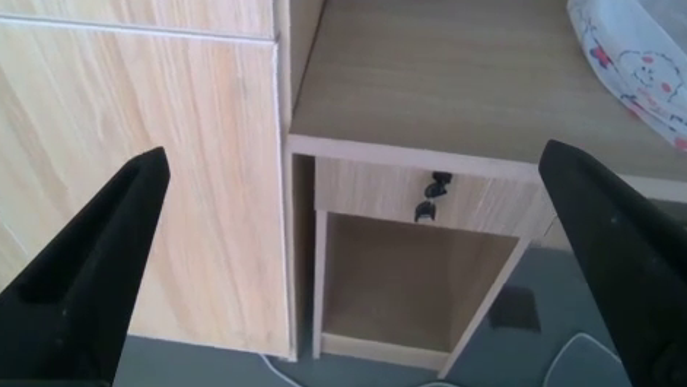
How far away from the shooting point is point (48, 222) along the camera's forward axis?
72.5cm

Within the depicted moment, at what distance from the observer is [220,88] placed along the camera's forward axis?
18.89 inches

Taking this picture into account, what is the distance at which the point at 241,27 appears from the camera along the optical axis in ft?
1.40

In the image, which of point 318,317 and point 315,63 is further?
point 318,317

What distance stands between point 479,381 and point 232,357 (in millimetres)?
546

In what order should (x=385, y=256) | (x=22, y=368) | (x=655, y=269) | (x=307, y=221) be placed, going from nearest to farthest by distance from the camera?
(x=22, y=368) → (x=655, y=269) → (x=307, y=221) → (x=385, y=256)

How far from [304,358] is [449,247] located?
0.41m

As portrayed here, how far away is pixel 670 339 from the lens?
8.7cm

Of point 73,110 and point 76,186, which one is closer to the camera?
point 73,110

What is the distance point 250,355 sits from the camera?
1.07m

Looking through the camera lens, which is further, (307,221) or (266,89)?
(307,221)

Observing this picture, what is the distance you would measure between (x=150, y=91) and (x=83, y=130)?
127 mm

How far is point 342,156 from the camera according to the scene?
53.2 cm

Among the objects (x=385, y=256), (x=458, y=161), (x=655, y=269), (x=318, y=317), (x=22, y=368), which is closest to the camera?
(x=22, y=368)

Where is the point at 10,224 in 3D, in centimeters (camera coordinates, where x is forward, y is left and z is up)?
(74.5, 54.8, -5.1)

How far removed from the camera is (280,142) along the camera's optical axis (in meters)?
0.53

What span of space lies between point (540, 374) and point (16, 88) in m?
1.12

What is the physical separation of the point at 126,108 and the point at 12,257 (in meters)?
0.54

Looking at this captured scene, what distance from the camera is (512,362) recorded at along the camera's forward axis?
110.9 centimetres

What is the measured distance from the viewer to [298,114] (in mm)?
540

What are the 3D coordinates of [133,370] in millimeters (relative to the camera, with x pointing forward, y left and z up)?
(1034, 468, -393)

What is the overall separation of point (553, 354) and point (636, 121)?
28.64 inches

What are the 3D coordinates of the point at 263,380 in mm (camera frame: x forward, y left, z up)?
(1045, 178, -410)
